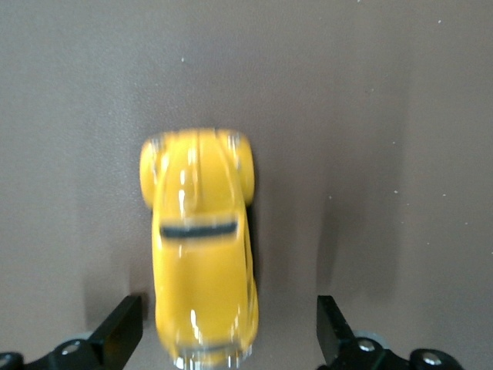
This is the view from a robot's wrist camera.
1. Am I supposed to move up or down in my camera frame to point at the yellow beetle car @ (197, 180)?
up
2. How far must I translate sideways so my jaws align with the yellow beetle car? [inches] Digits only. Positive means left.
+0.4
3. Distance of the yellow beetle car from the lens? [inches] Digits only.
4.5
